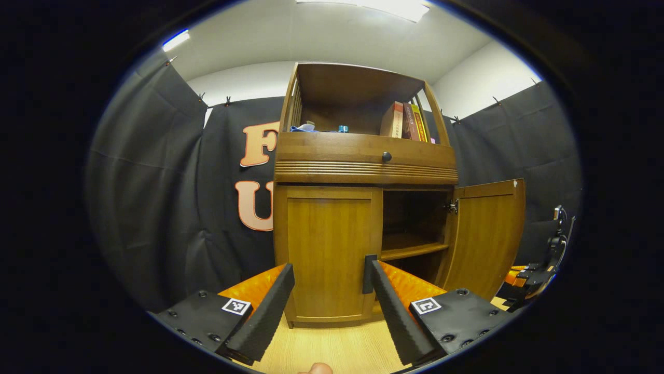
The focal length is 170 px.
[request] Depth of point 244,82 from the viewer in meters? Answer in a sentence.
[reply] I'd say 1.253 m.
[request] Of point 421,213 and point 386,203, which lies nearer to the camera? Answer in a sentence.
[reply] That would be point 421,213.
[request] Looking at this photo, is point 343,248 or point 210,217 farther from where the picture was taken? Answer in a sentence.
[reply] I think point 210,217.
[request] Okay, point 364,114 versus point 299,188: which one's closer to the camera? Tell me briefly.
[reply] Point 299,188, by the look of it.
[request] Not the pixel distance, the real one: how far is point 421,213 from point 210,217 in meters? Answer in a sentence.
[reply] I'd say 1.120 m.
